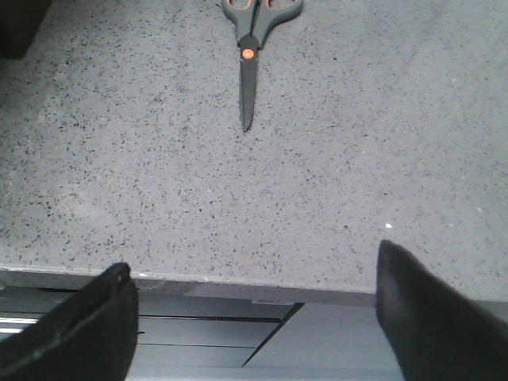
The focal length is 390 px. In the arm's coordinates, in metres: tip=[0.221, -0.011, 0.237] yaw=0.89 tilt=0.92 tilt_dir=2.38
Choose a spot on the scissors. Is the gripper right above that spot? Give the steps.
Scissors: at (255, 20)
Going straight down, the gripper lands at: (239, 357)
Offset right in the picture ≈ 0.013 m
Offset up in the picture ≈ 0.292 m
Picture right, in the arm's axes = (cos(yaw), sin(yaw)) = (cos(0.89), sin(0.89)) = (0.629, 0.777)
Picture up, in the arm's axes = (-sin(yaw), cos(yaw)) = (-0.777, 0.629)
Move = offset right × picture right + offset up × picture up = 0.013 × (0.629, 0.777) + 0.292 × (-0.777, 0.629) = (-0.219, 0.194) m
Target = tip + move = (0.221, -0.011) + (-0.219, 0.194) = (0.002, 0.183) m
Distance to move = √((-0.219)² + 0.194²) = 0.293 m
Lined up (within 0.02 m)? 0.293 ≥ 0.02, so no
